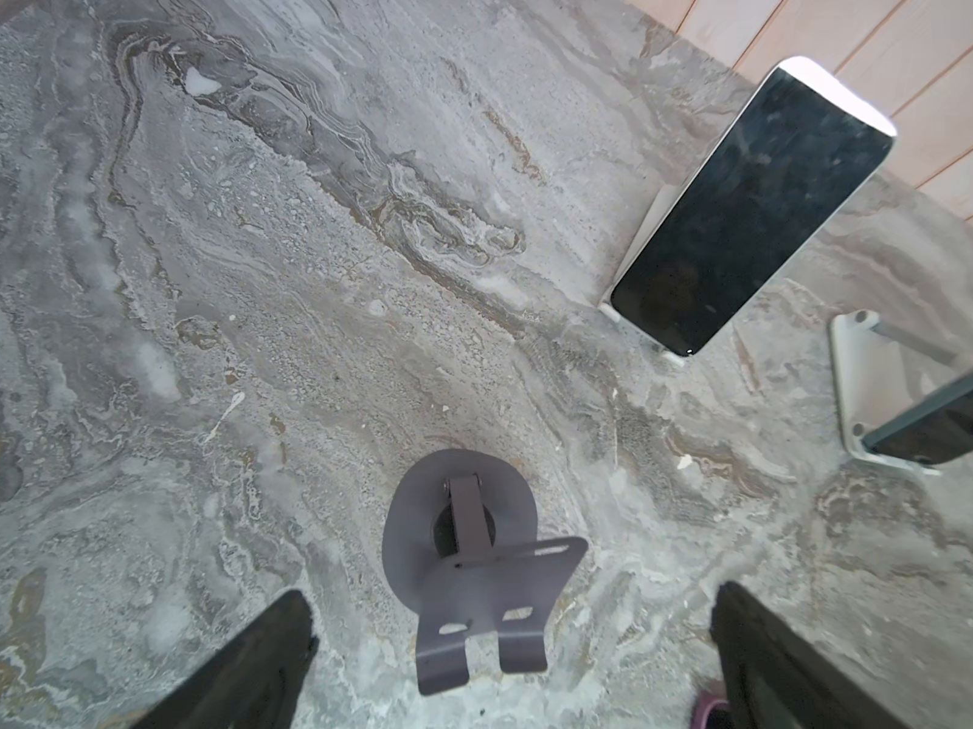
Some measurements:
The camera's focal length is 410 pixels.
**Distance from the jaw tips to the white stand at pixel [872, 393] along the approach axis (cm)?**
The forward offset of the white stand at pixel [872, 393] from the gripper's fingertips along the gripper's axis is 21.2 cm.

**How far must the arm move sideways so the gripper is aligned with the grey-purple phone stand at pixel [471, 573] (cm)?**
I need to move sideways to line up with the grey-purple phone stand at pixel [471, 573], and the move is 1.2 cm left.

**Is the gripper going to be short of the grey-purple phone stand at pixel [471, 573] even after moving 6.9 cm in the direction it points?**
No

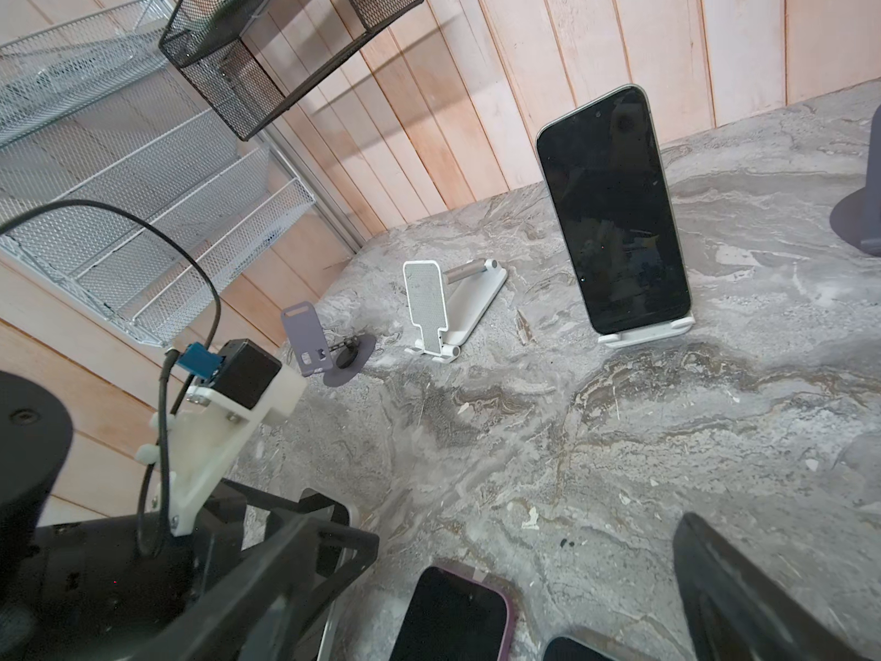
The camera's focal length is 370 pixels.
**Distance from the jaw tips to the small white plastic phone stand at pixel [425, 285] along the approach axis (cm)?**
The forward offset of the small white plastic phone stand at pixel [425, 285] from the gripper's fingertips along the gripper's axis is 29.8 cm.

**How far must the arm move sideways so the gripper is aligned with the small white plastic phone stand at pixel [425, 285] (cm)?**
I need to move sideways to line up with the small white plastic phone stand at pixel [425, 285], and the move is 6.6 cm left.

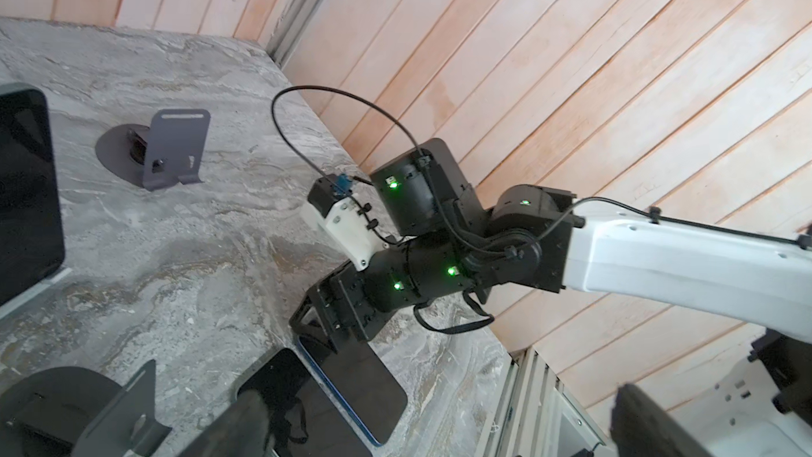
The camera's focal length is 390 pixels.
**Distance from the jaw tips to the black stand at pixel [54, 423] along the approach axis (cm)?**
The forward offset of the black stand at pixel [54, 423] from the gripper's fingertips along the gripper's axis is 10.5 cm.

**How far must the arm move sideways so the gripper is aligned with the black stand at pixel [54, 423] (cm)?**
I need to move sideways to line up with the black stand at pixel [54, 423], and the move is 25.1 cm left.

